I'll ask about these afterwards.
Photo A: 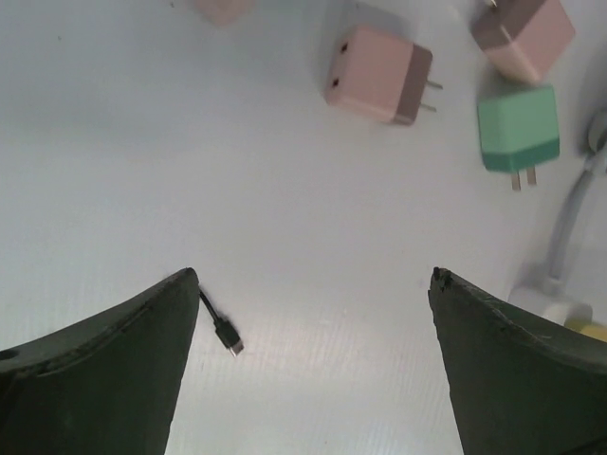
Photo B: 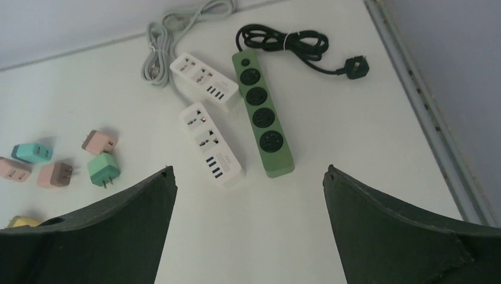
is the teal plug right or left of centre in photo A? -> Right
